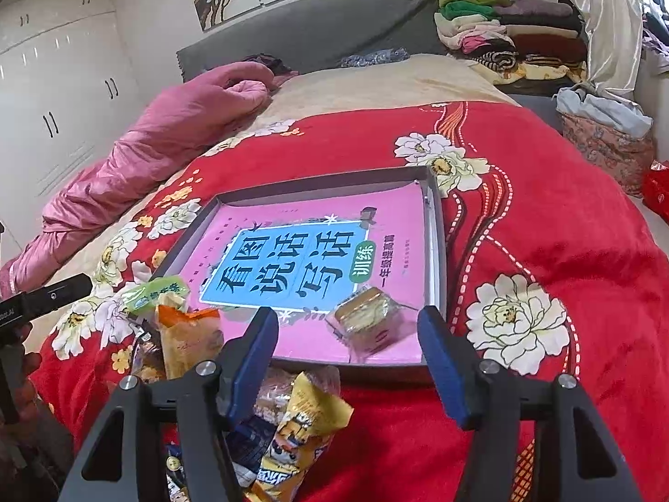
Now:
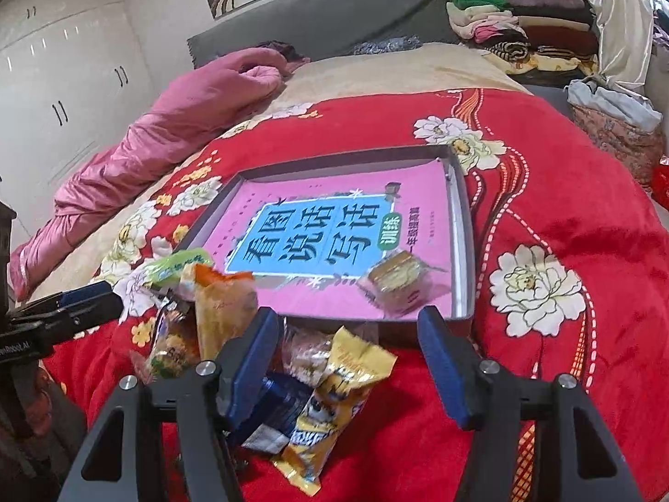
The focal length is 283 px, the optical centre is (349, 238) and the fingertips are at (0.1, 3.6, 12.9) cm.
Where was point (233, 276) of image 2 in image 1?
[198, 315]
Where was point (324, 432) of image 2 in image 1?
[287, 473]
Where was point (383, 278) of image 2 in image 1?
[349, 317]
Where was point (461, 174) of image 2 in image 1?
[439, 198]
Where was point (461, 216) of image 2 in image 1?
[437, 244]
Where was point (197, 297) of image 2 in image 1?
[163, 336]
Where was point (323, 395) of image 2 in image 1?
[283, 440]
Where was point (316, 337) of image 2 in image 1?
[281, 377]
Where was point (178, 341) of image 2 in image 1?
[152, 373]
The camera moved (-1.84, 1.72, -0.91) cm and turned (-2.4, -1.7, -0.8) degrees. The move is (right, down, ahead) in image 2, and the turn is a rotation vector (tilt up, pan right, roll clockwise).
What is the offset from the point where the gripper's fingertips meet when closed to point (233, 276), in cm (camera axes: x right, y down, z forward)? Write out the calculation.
Same point in image 1: (198, 315)
Lens distortion: too large to triangulate
Depth by eye ≈ 17.3 cm
Right of the camera ≈ -7.6 cm
Down from the camera ≈ 2.5 cm
Offset = (right, down, depth) - fingertips = (-7.6, 2.5, 17.3) - (0.1, 3.6, 12.9) = (-7.7, -1.1, 4.4) cm
Between the fingers? no
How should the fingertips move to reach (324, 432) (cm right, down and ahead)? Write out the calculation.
Same point in image 1: (287, 473)
Lens distortion: too large to triangulate
Depth by eye ≈ 12.7 cm
Right of the camera ≈ -1.4 cm
Down from the camera ≈ 10.6 cm
Offset = (right, down, depth) - fingertips = (-1.4, 10.6, 12.7) - (0.1, 3.6, 12.9) = (-1.5, 7.0, -0.2) cm
Between the fingers? no
